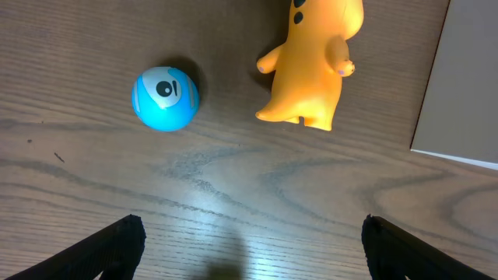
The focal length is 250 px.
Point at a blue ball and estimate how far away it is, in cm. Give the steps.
Pixel: (165, 94)
Edge pixels: (131, 99), (198, 99)
Apparent size = 198 - 131 = 67 px
True size ≈ 5.6 cm
Depth = focal length · true size / apparent size = 250 · 5.6 / 67 = 20.9 cm
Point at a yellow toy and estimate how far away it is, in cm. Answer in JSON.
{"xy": [310, 61], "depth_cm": 20.9}
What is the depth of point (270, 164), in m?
0.276
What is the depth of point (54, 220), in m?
0.268
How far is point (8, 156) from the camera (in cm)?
26.0
